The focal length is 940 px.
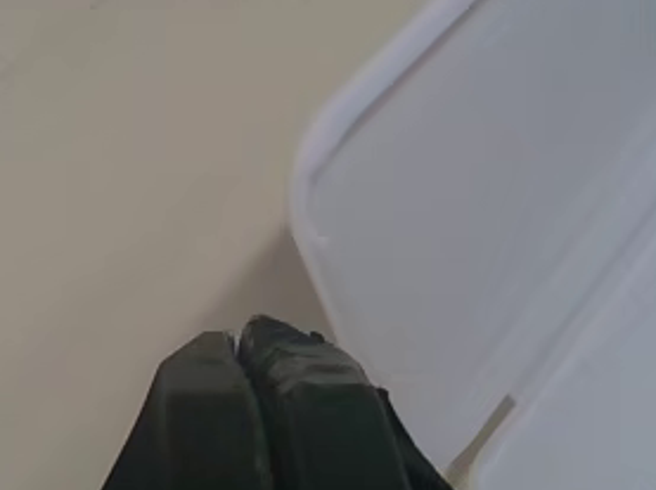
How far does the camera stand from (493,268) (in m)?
0.223

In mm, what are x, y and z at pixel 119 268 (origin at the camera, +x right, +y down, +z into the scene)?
(-58, 7, 255)

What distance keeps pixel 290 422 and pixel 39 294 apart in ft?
0.633

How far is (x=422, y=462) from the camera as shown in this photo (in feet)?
0.236

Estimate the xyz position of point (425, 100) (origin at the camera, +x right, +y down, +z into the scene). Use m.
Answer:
(0.017, -0.027, 0.179)

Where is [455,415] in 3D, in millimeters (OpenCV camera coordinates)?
(29, 40, 227)

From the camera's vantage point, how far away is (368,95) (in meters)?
0.163

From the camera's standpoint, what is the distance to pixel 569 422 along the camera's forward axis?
234 mm

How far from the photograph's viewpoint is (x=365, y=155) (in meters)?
0.169

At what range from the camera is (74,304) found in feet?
0.814

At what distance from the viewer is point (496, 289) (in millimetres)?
228

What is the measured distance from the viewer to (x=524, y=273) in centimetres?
23.6

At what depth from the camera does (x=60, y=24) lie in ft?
1.020
